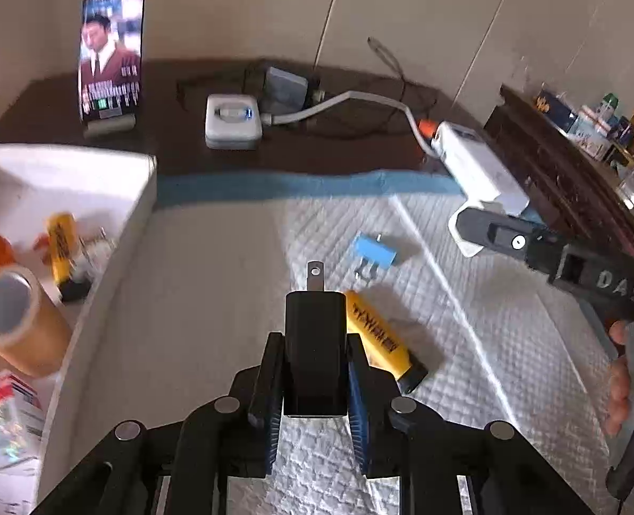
- estimated 3D distance, the surface at [138, 406] to the surface at [572, 372]: 0.36 metres
- measured depth of the surface at [138, 406]: 0.15 metres
- Euclidean the surface at [151, 176]–the surface at [388, 147]: 0.29 metres
